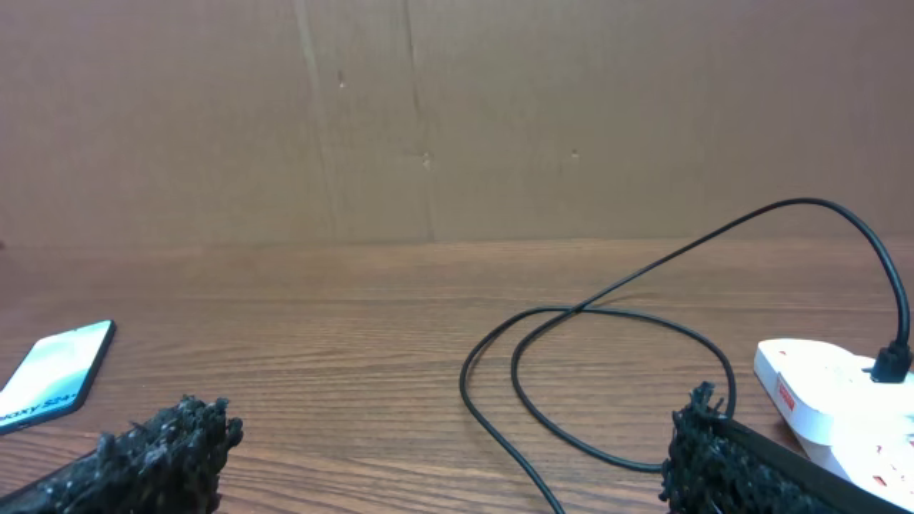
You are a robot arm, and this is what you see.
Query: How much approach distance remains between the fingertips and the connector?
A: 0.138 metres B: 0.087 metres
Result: A: 0.138 metres
